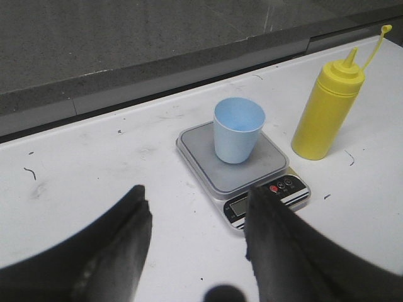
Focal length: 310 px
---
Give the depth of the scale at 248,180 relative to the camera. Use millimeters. 460 mm
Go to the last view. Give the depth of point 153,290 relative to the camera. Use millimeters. 376 mm
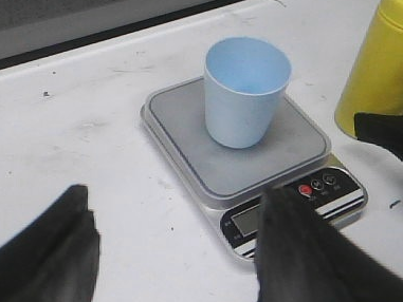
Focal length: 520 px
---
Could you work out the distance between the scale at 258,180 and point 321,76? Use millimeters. 208 mm
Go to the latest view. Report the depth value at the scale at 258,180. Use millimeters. 462 mm
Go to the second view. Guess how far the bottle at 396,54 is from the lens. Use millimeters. 463 mm
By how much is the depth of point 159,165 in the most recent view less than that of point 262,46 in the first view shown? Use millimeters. 180 mm
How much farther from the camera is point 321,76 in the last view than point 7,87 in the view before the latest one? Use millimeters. 122 mm
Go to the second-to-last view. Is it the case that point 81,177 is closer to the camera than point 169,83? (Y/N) Y
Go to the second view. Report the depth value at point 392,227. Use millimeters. 481 mm
